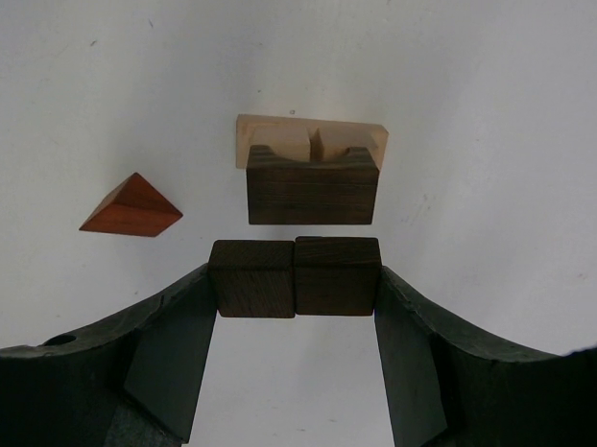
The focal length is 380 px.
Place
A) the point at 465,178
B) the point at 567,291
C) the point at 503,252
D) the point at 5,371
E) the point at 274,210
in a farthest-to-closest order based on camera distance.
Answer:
the point at 567,291, the point at 503,252, the point at 465,178, the point at 274,210, the point at 5,371

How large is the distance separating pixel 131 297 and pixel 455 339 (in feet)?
0.920

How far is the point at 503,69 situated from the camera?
0.219 metres

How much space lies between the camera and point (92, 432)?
0.223ft

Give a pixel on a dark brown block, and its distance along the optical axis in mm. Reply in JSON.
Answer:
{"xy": [312, 196], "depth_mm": 173}

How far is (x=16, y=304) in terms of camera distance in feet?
0.975

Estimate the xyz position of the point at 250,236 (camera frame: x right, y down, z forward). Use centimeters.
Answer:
(-3.5, 0.9, 27.4)

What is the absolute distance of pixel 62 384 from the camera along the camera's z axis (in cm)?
5.7

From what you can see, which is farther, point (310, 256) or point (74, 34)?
point (74, 34)

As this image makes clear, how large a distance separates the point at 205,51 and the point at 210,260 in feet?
0.431

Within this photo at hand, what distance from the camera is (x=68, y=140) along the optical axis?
0.231m

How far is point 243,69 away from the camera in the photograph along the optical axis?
0.699 feet

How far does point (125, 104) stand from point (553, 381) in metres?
0.238

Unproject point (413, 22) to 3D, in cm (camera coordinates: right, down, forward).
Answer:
(6.3, -11.1, 20.4)

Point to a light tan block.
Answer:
[312, 137]

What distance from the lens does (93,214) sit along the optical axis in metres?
0.216

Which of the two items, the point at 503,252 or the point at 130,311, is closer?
the point at 130,311

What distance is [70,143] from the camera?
0.231 m

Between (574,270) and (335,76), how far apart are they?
261mm
